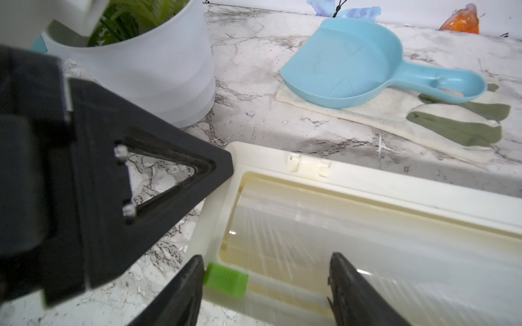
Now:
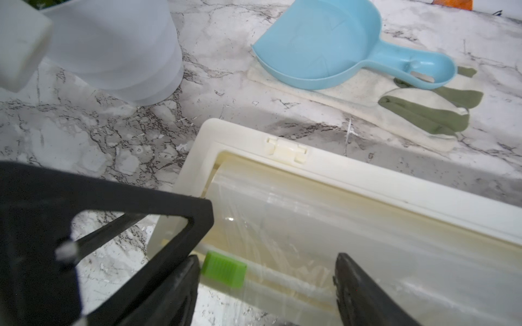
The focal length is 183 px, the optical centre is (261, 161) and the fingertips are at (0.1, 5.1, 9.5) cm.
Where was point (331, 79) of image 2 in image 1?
[358, 98]
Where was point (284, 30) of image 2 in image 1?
[308, 57]
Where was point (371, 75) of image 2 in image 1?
[396, 93]
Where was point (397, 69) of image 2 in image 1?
[425, 86]
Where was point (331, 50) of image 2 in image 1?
[354, 72]
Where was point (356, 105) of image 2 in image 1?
[385, 121]
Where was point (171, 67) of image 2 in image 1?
[207, 92]
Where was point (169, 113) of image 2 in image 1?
[203, 134]
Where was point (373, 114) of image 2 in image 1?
[405, 129]
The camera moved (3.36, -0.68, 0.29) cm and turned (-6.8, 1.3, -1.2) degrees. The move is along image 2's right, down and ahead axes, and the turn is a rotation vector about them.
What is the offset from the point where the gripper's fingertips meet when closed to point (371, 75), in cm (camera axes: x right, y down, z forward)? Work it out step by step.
Match in image 1: (396, 93)
Lens distortion: small
Corrected for the turn = (396, 93) rotated by (6.8, -1.3, 1.2) degrees = (398, 71)
Shift in x = 398 − 371 = 27 px
Pixels from centre = 398 − 261 = 137 px
Depth = (focal length × move right − pixels from centre × move ahead) / shift = (183 × 3.36 − 137 × 0.29) / 27 = (614.88 − 39.73) / 27 = 575.15 / 27 = 21.3 cm
Right of the camera ≈ 12.8 cm
Down from the camera ≈ -9.4 cm
From the fingertips = (right, down, depth) − fingertips = (12.8, -9.4, 21.3) − (0.1, 5.1, 9.5) = (12.7, -14.5, 11.8) cm
If I closed now, would that point be between the fingertips? no
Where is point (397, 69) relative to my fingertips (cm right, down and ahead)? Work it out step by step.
Match in image 1: (425, 86)
Lens distortion: small
Corrected for the turn = (425, 86) rotated by (6.8, -1.3, 1.2) degrees = (428, 65)
Shift in x = 428 − 397 = 31 px
Pixels from centre = 428 − 261 = 167 px
Depth = (focal length × move right − pixels from centre × move ahead) / shift = (183 × 3.36 − 167 × 0.29) / 31 = (614.88 − 48.43) / 31 = 566.45 / 31 = 18.3 cm
Right of the camera ≈ 13.6 cm
Down from the camera ≈ -8.6 cm
From the fingertips = (right, down, depth) − fingertips = (13.6, -8.6, 18.3) − (0.1, 5.1, 9.5) = (13.5, -13.7, 8.8) cm
If I closed now, would that point be between the fingertips? no
